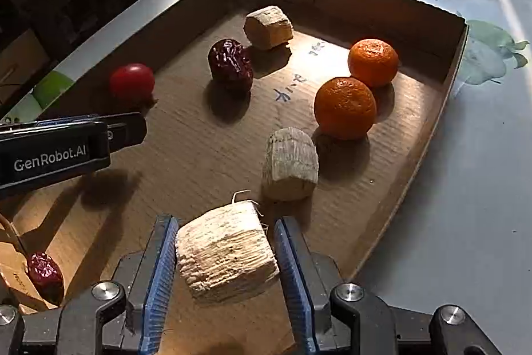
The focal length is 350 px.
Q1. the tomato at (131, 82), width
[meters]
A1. Maybe 0.032 m.

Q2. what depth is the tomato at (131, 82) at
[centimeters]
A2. Its depth is about 23.5 cm.

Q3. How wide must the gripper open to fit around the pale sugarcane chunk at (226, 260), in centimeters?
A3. Somewhere near 3.0 cm.

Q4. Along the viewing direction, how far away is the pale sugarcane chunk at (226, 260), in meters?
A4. Roughly 0.108 m.

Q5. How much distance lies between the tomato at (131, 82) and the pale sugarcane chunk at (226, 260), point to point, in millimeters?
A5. I get 162 mm.

